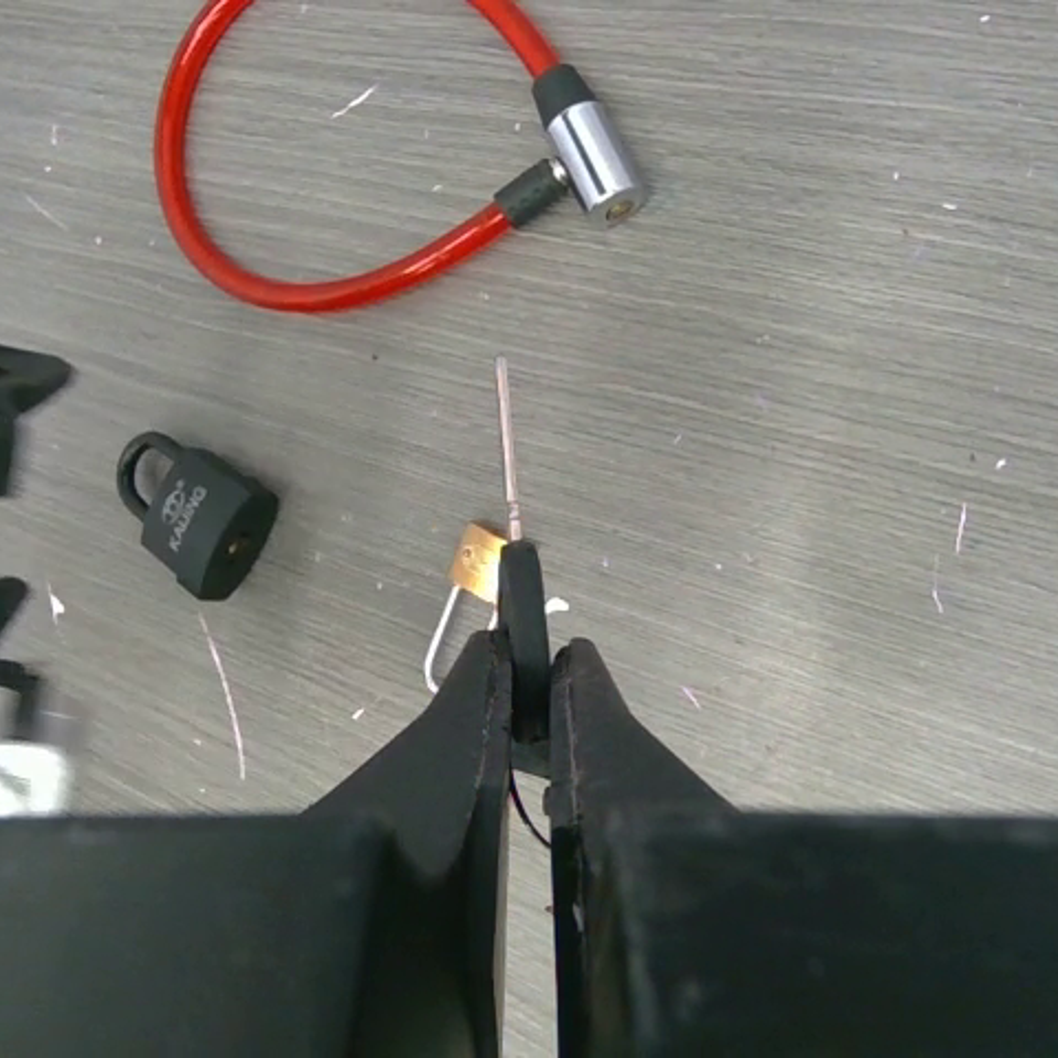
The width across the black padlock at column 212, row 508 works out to 5 centimeters.
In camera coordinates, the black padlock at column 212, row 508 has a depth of 42 centimeters.
